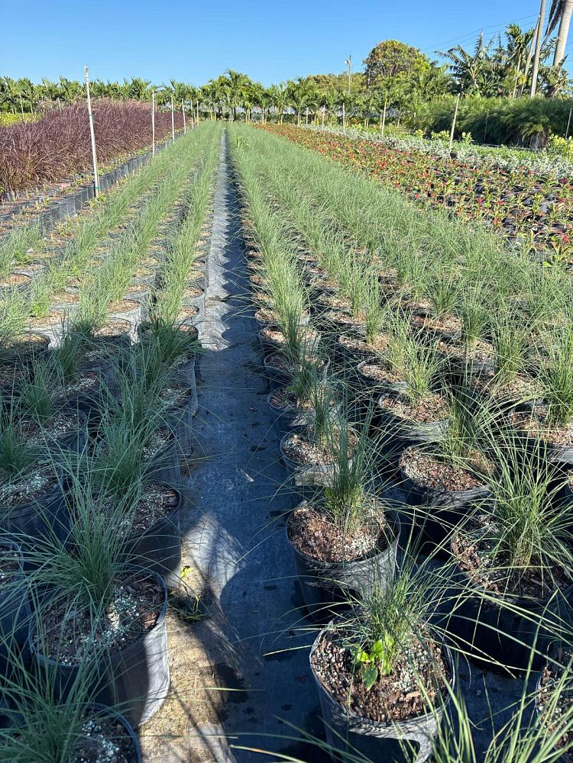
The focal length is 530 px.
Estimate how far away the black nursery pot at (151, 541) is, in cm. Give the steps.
Opposite edges: (168, 485), (168, 586)
Real size ≈ 36.6 cm
Size in pixels = 586 − 485 = 101 px
Distance from the camera = focal length × real size / size in pixels = 530 × 36.6 / 101 = 192.1 cm
